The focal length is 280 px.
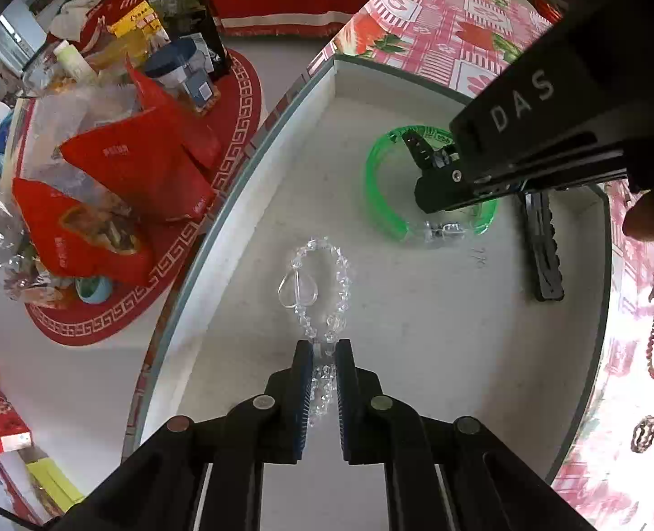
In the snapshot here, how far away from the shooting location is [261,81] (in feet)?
1.464

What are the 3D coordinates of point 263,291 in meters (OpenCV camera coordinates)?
(-0.032, 0.013, 0.137)

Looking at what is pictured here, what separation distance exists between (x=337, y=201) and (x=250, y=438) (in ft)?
0.392

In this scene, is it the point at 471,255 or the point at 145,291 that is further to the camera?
the point at 145,291

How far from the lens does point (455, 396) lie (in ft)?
0.395

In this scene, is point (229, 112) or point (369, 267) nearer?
point (369, 267)

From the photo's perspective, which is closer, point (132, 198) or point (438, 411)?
point (438, 411)

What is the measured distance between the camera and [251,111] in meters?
0.418

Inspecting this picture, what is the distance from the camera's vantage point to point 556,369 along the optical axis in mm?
120

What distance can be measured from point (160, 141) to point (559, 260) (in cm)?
34.7

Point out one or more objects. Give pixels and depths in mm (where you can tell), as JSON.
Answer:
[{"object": "green bangle", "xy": [379, 185]}, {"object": "clear bead bracelet", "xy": [318, 280]}, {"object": "white tray", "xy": [250, 203], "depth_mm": 130}, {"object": "black hair comb", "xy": [544, 248], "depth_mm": 133}]

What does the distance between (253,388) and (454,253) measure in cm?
12.4

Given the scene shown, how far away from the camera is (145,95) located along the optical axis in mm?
231

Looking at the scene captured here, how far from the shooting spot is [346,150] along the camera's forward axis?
154mm

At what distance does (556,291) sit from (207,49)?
60.5 cm

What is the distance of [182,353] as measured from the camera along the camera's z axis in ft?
0.381

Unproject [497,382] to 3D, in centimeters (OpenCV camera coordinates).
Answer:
(9.2, 6.2, 12.1)

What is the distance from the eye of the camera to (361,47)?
0.182 meters
